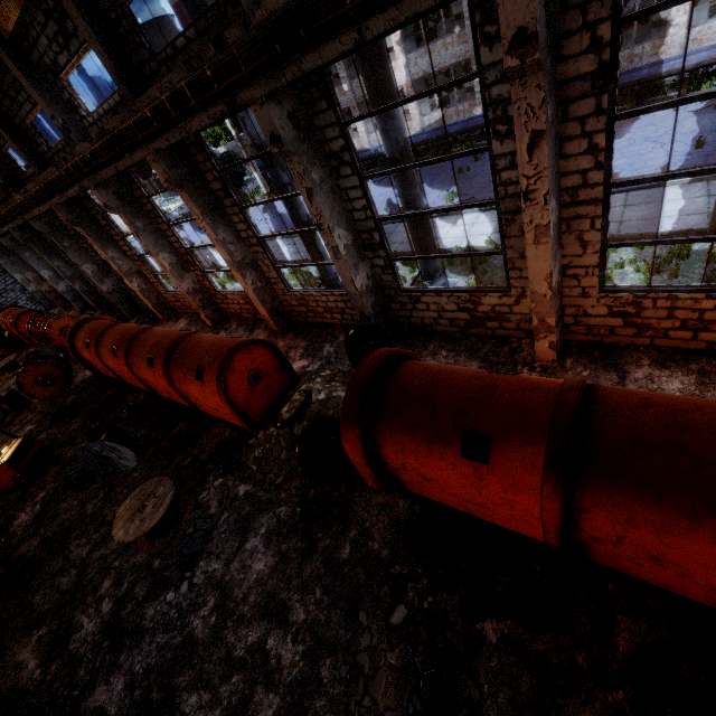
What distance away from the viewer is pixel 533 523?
5.18 meters

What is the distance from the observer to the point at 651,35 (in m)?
20.5

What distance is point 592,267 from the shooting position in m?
6.69

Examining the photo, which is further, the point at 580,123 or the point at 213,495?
the point at 213,495

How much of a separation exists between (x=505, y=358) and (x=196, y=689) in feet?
28.2

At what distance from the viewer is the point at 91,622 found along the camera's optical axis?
300 inches

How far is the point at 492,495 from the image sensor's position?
520 cm

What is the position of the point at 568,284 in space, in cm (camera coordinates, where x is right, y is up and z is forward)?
(421, 146, 715)

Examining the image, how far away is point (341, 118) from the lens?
23.3 ft

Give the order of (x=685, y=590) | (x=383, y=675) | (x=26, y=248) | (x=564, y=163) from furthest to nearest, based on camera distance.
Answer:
(x=26, y=248), (x=564, y=163), (x=383, y=675), (x=685, y=590)

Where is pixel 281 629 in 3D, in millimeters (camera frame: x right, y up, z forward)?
(-1298, -4594, 6062)

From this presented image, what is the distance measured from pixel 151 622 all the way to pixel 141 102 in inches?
435

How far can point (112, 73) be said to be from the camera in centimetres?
852

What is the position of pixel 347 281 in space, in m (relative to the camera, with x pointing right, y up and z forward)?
(-0.27, 1.97, 9.20)

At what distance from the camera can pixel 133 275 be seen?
1723 centimetres

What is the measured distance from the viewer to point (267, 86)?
628 cm

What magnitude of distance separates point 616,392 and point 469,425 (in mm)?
1921

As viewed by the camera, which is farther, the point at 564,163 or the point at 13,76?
the point at 13,76

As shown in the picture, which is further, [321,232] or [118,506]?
[118,506]

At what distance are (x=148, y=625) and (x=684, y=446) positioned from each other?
9.33 m

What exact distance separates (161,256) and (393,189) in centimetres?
1411

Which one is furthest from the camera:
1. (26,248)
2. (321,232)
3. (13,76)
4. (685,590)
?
(26,248)

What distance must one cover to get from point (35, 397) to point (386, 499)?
1819cm
